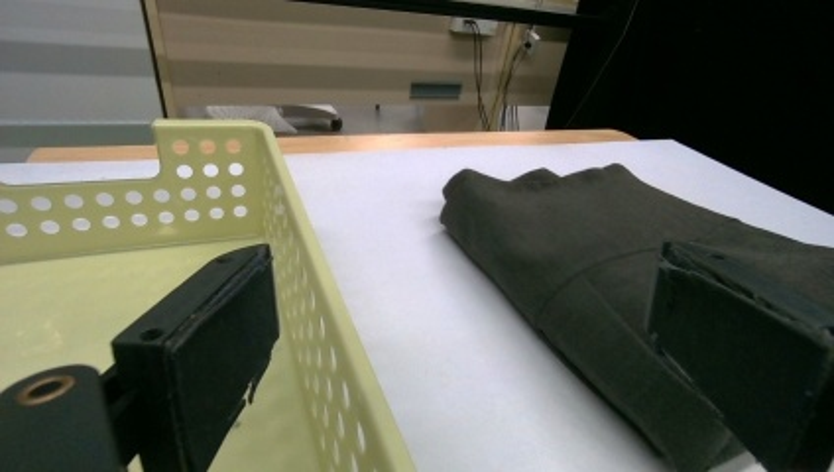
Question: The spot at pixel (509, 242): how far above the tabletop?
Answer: Its height is 3.7 centimeters.

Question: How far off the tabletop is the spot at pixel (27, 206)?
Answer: Its height is 3.9 centimeters.

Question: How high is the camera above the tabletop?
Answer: The camera is at 18.4 centimeters.

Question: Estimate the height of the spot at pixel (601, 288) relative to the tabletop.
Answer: Its height is 4.6 centimeters.

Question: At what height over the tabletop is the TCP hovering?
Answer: The drop is 11.8 centimeters.

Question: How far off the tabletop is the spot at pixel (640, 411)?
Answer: Its height is 1.9 centimeters.

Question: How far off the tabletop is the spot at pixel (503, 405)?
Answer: Its height is 0.0 centimeters.

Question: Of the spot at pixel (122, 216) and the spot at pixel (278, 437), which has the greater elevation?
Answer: It's the spot at pixel (122, 216).

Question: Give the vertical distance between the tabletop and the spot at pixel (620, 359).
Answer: It's 3.2 centimeters up.

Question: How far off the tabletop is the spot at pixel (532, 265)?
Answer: It's 3.6 centimeters up.

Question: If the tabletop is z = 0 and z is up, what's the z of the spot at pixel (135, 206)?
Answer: Its height is 3.5 centimeters.

